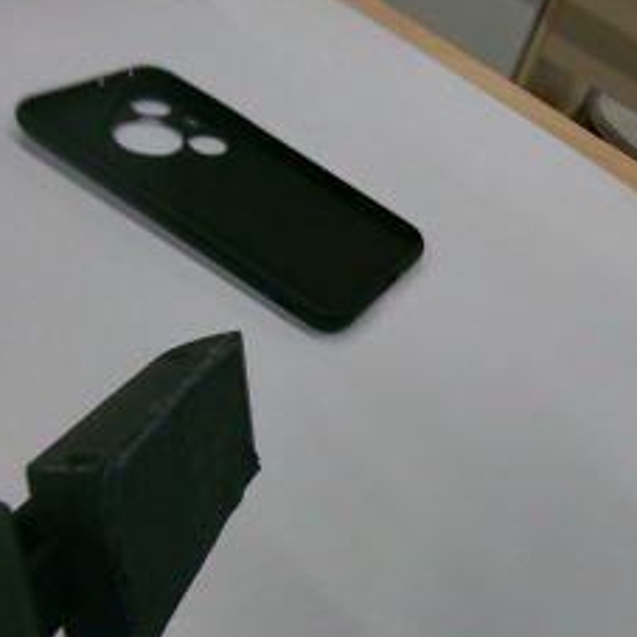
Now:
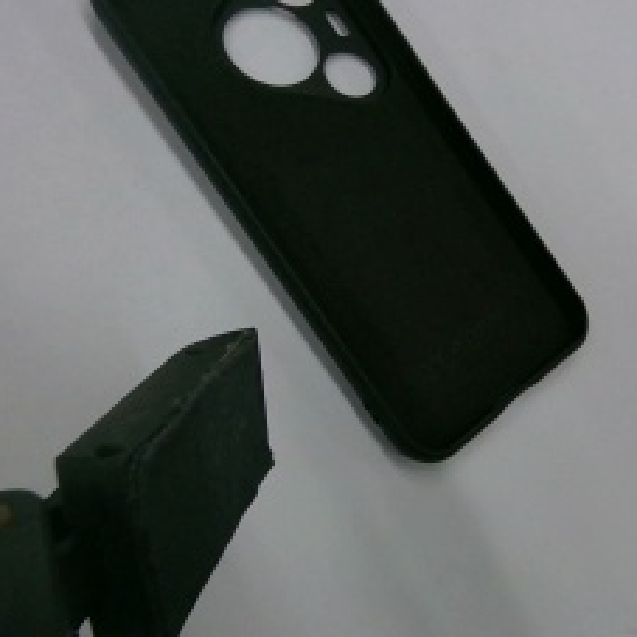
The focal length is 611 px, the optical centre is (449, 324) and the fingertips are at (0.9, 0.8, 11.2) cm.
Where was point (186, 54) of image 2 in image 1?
[91, 144]
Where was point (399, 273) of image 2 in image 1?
[280, 235]
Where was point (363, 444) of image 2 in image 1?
[288, 330]
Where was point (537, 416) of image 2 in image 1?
[405, 306]
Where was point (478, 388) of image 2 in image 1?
[358, 287]
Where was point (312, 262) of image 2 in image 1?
[216, 238]
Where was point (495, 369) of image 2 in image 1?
[365, 276]
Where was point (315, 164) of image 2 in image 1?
[199, 189]
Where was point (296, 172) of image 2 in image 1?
[187, 195]
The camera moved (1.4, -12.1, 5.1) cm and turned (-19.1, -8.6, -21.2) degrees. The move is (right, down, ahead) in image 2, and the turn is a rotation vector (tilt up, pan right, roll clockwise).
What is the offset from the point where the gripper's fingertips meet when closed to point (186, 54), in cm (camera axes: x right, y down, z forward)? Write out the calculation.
In image 1: (91, 144)
Lens distortion: small
With the camera's turn undone = (91, 144) rotated by (19.1, 8.6, 21.2) degrees = (283, -211)
Disparity in y = -211 - 54 = -265 px
Pixels from centre = -211 - 324 = -535 px
Depth = (focal length * move down - pixels from centre * move ahead) / disparity = (611 * (-12.1) - (-535) * 5.1) / (-265) = (-7393.1 - (-2728.5)) / (-265) = -4664.6 / (-265) = 17.6 cm
Right of the camera = (x - centre x) * depth / focal length = (186 - 449) * 17.6 / 611 = -7.6 cm
Down from the camera = (y - centre y) * depth / focal length = (54 - 324) * 17.6 / 611 = -7.8 cm
Offset = (right, down, depth) - fingertips = (-7.6, -7.8, 17.6) - (0.9, 0.8, 11.2) = (-8.5, -8.6, 6.4) cm
Would closing now pinch that exact spot? no
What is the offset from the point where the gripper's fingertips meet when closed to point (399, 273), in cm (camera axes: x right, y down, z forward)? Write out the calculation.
In image 1: (280, 235)
Lens distortion: small
With the camera's turn undone = (280, 235) rotated by (19.1, 8.6, 21.2) degrees = (447, -29)
Disparity in y = -29 - 273 = -302 px
Pixels from centre = -29 - 324 = -353 px
Depth = (focal length * move down - pixels from centre * move ahead) / disparity = (611 * (-12.1) - (-353) * 5.1) / (-302) = (-7393.1 - (-1800.3)) / (-302) = -5592.8 / (-302) = 18.5 cm
Right of the camera = (x - centre x) * depth / focal length = (399 - 449) * 18.5 / 611 = -1.5 cm
Down from the camera = (y - centre y) * depth / focal length = (273 - 324) * 18.5 / 611 = -1.5 cm
Offset = (right, down, depth) - fingertips = (-1.5, -1.5, 18.5) - (0.9, 0.8, 11.2) = (-2.4, -2.3, 7.3) cm
Would closing now pinch that exact spot? no
